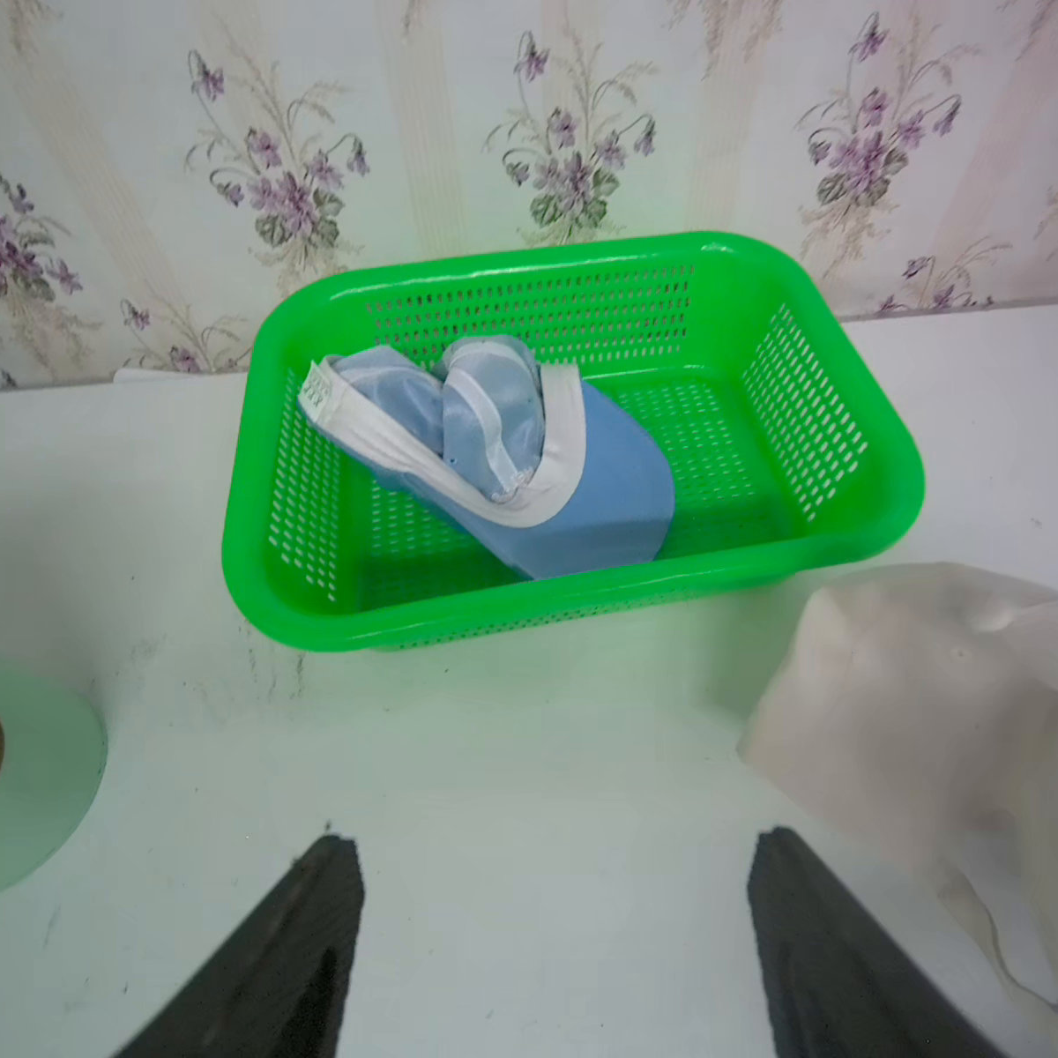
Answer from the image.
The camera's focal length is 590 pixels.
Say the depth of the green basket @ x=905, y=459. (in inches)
12.8 inches
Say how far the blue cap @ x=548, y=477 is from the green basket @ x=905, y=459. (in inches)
8.6 inches
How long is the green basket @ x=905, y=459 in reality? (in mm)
374 millimeters
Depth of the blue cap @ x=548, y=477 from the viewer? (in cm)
41.8 centimeters
